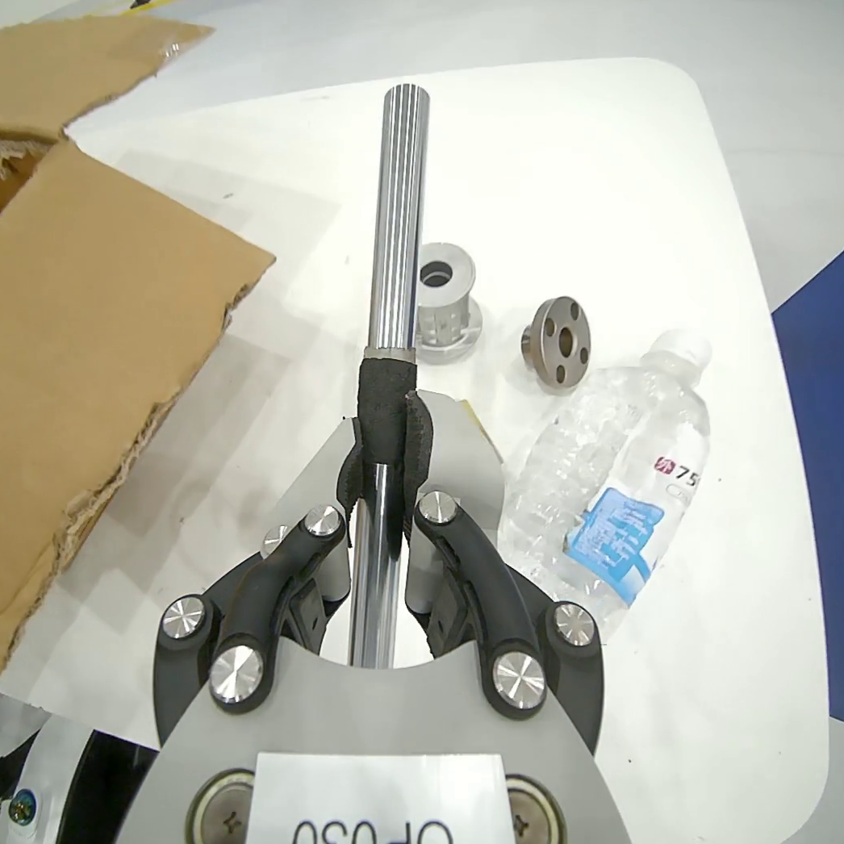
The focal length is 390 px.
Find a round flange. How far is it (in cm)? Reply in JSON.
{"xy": [557, 340], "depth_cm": 23.5}
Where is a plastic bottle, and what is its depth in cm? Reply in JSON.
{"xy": [600, 496], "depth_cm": 18.6}
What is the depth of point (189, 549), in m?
0.269
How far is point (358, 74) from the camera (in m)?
1.393
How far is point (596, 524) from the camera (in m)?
0.179
